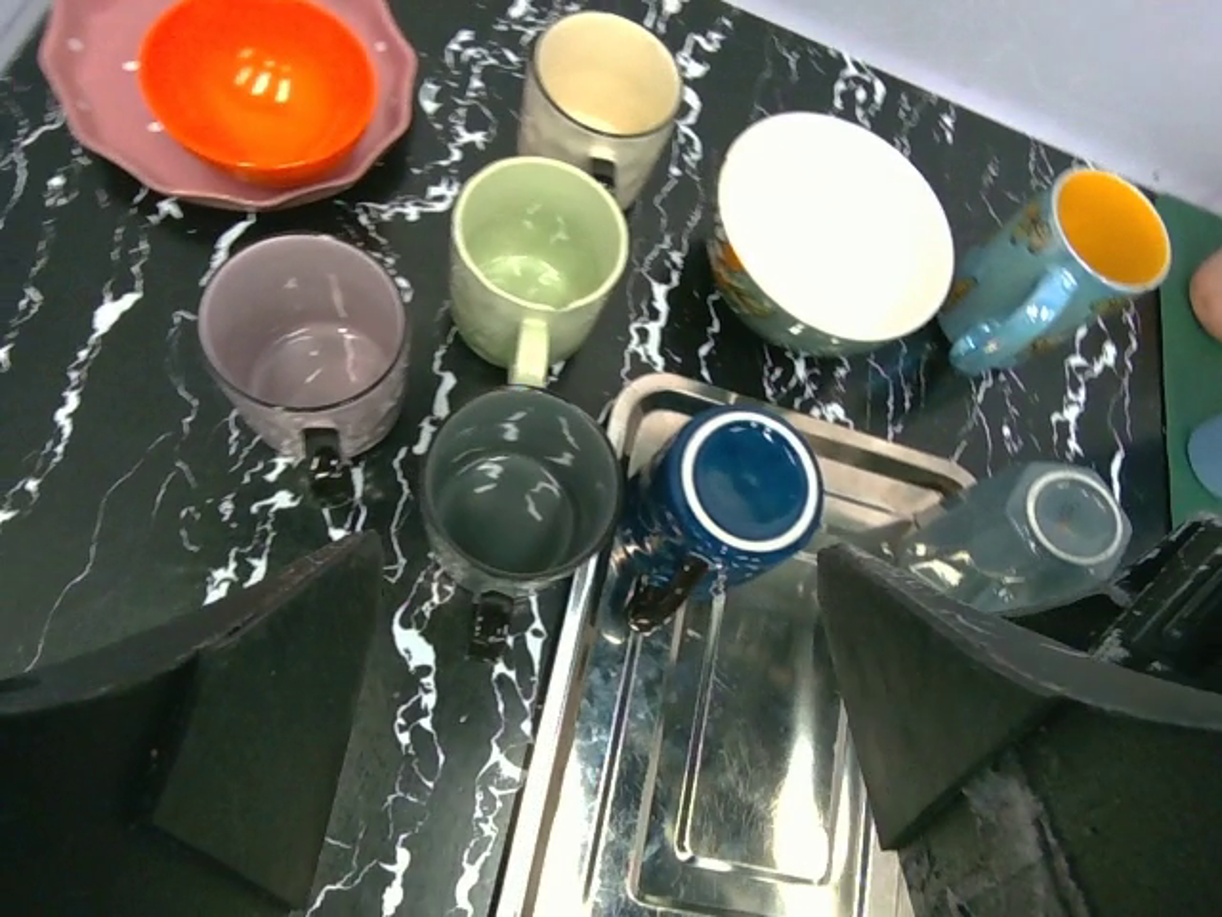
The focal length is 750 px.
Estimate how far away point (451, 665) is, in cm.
38.1
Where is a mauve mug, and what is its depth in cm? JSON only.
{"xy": [302, 319], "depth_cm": 39.3}
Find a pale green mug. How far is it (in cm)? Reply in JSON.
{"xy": [537, 230], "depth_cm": 40.7}
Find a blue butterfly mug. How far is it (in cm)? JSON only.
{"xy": [1114, 253], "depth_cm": 46.1}
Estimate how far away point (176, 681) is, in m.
0.078
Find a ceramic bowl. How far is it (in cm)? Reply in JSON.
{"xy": [829, 247], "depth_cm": 47.4}
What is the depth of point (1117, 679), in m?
0.083
